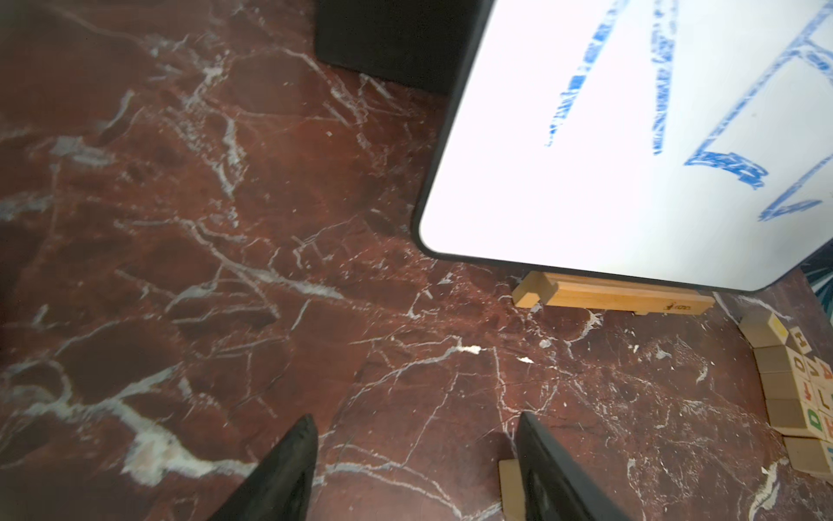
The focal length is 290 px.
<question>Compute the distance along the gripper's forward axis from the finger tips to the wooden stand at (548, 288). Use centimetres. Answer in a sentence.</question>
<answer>Projected onto the approach axis, the distance from the fingertips to the wooden stand at (548, 288) comes to 12.3 cm.</answer>
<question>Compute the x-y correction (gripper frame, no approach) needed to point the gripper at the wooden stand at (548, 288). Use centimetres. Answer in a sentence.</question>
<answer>The alignment correction needed for the wooden stand at (548, 288) in the gripper frame is 9.8 cm right and 2.8 cm down.</answer>
